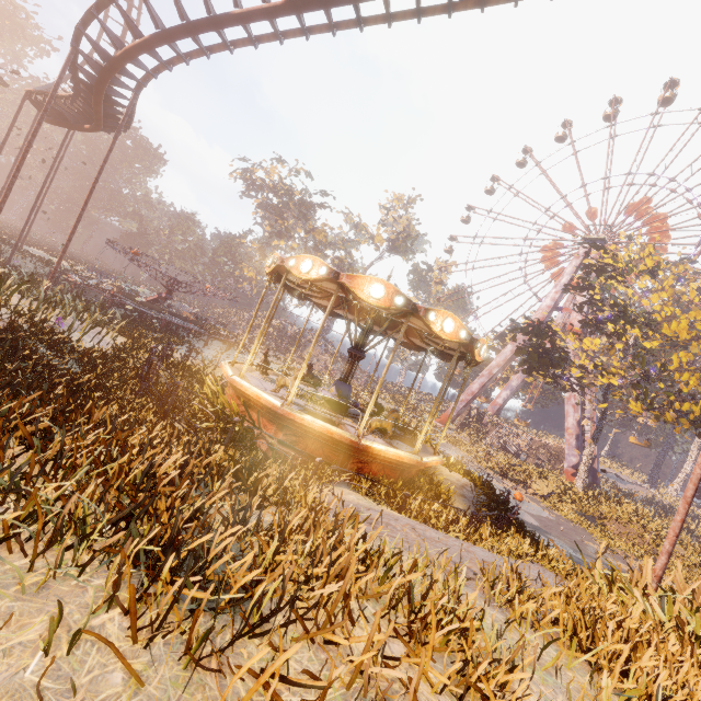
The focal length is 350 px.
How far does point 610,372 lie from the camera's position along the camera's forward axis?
2255 centimetres

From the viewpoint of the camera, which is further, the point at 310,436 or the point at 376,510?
the point at 310,436

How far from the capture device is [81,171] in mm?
61750

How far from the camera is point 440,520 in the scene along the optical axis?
741 centimetres

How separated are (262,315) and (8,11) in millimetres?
60063

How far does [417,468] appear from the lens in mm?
10039

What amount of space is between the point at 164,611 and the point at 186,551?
14.9 inches

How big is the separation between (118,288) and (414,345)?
24523mm

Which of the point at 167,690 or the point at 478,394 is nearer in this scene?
the point at 167,690

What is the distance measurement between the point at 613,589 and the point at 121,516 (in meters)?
8.62

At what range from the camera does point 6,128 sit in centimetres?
6169

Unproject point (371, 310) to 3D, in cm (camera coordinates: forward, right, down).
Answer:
(1224, 75, -140)

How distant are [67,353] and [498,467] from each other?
86.5ft

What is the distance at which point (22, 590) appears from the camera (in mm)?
1822

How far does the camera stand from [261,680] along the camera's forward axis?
1671mm

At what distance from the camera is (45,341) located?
9148 mm

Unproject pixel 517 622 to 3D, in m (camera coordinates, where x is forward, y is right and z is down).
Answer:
(3.46, 1.65, 2.69)

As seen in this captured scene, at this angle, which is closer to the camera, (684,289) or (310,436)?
(310,436)

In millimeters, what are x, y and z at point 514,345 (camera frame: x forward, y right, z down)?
(41375, 19330, -582)

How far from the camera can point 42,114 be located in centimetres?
1280

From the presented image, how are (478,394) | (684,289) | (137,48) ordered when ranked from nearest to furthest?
(137,48)
(478,394)
(684,289)

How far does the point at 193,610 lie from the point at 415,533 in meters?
4.54

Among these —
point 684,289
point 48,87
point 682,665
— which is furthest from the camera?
point 684,289
